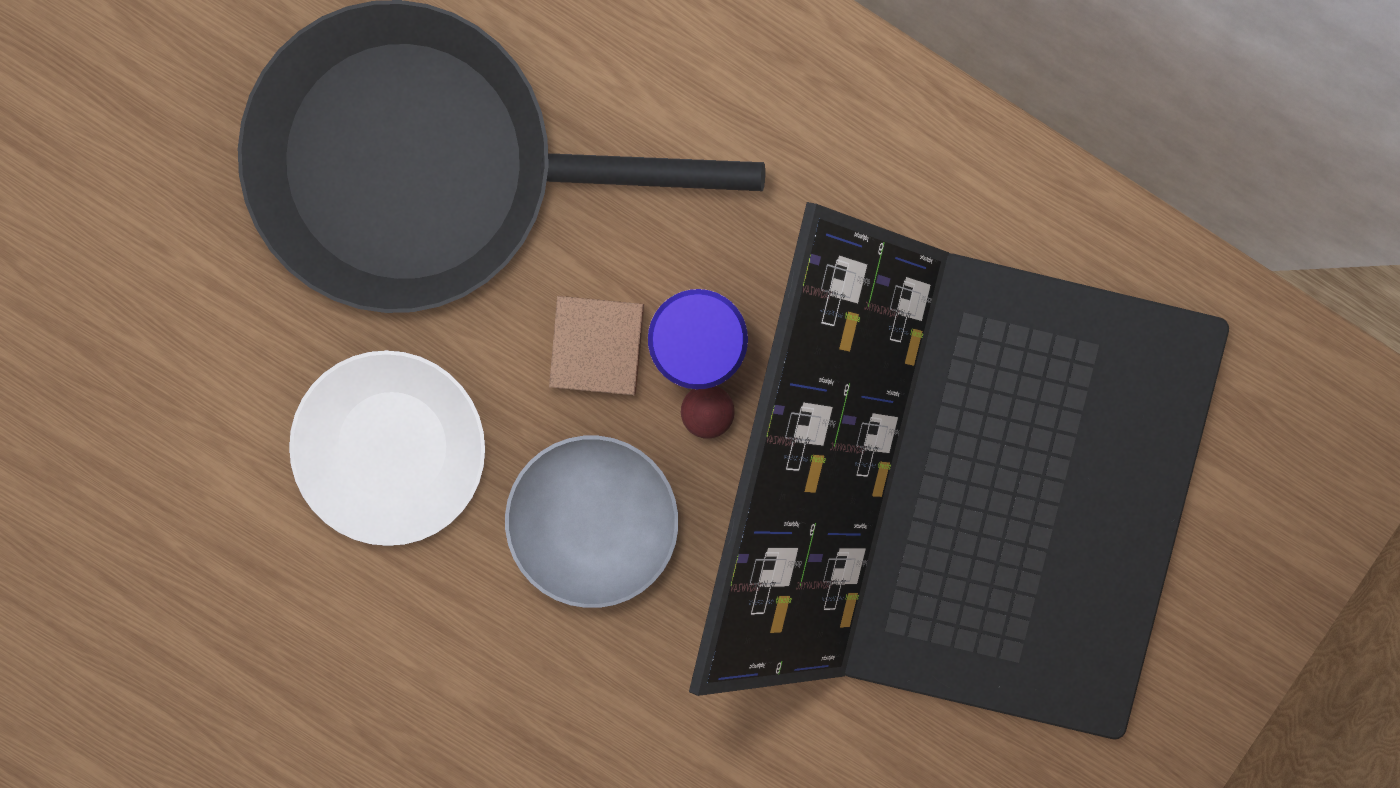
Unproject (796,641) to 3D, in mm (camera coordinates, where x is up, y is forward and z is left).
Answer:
(-187, 1223, -73)

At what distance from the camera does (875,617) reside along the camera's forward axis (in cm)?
130.0

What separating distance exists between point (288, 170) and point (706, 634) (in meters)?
0.506

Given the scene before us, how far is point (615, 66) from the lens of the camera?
1.287m

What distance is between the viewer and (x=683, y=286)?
129.7cm

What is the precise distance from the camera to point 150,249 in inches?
51.02

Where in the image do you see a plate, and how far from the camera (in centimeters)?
(387, 448), 130.1 centimeters

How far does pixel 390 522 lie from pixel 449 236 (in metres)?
0.234

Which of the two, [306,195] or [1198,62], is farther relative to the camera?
[1198,62]

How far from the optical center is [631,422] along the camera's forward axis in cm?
130.3

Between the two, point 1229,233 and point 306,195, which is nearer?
point 306,195

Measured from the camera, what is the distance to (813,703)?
4.318 ft

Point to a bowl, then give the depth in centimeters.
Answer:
[591,521], 130.4 centimeters

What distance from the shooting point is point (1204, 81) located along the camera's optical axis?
1.501 metres

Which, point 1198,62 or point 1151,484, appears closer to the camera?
point 1151,484

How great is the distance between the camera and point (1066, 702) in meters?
1.303

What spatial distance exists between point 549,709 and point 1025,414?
1.484 ft

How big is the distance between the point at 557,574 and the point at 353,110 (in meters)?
0.404

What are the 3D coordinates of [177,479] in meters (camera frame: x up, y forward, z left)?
(-0.069, 1.307, 0.422)
